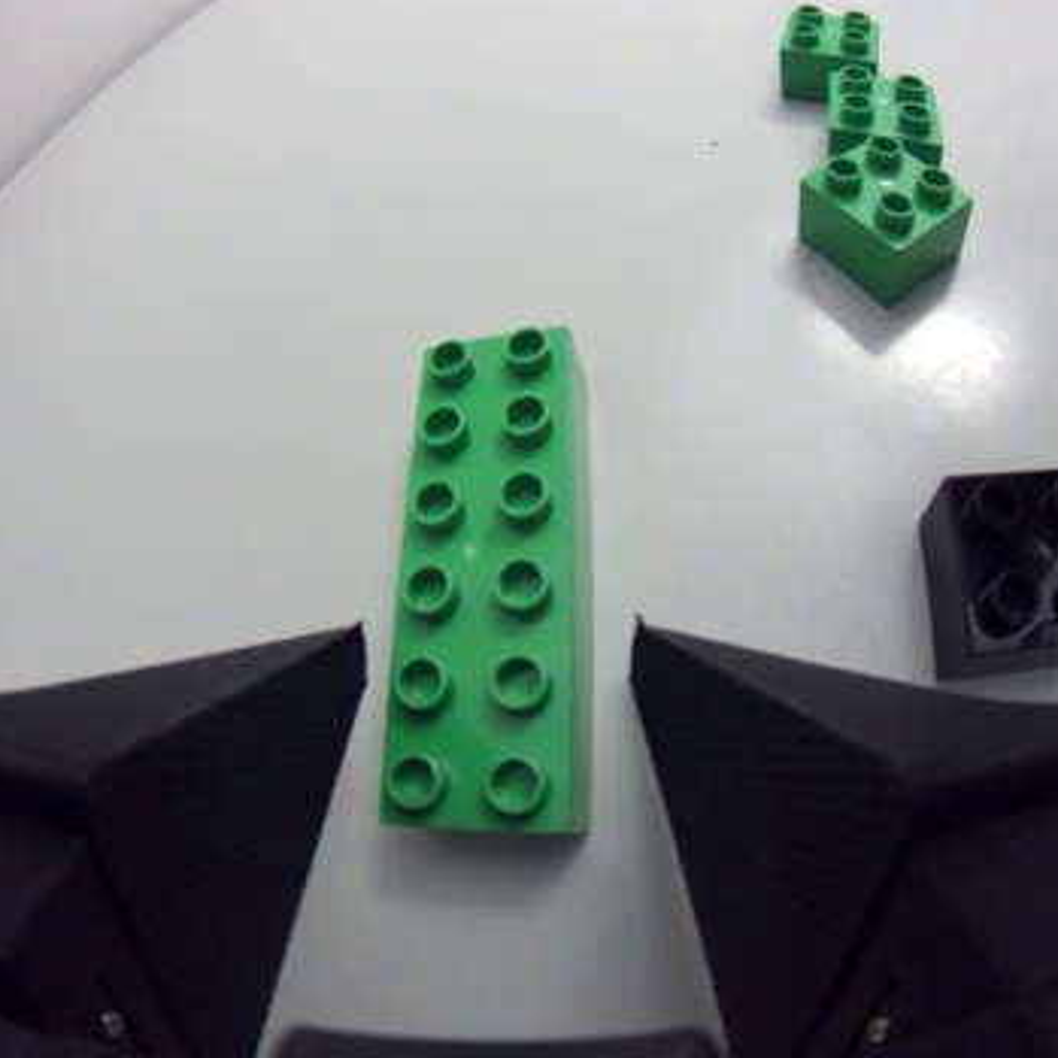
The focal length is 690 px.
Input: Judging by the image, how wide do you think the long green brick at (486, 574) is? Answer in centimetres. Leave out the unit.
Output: 3.2
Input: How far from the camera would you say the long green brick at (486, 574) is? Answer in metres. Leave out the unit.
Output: 0.113
